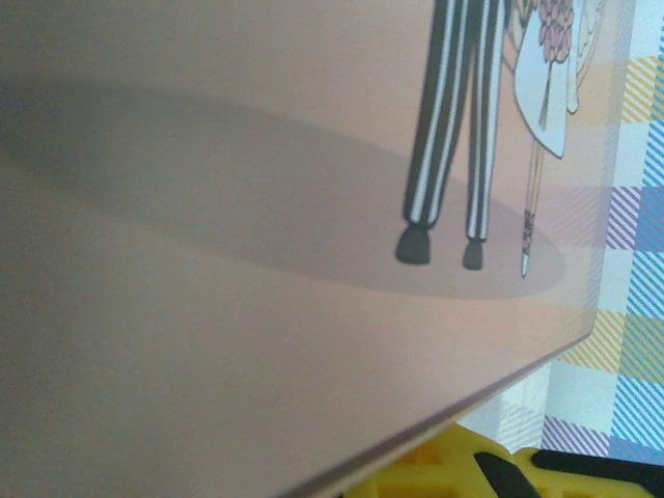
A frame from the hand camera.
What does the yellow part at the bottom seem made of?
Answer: Plastic
How far does the camera sit from the spot located at 633,311? Give it in centimetres. A rough figure will do. Spell it out.
Answer: fifty-five centimetres
Camera-to-point 617,440 range? Give it in centimetres. A rough figure will do. Spell it out.
Answer: fifty-six centimetres
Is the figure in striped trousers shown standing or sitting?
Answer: Standing
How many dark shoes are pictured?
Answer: Two
Let me know the depth of point 642,56. Give it in centimetres. A rough figure will do. Spell it out.
Answer: fifty-five centimetres
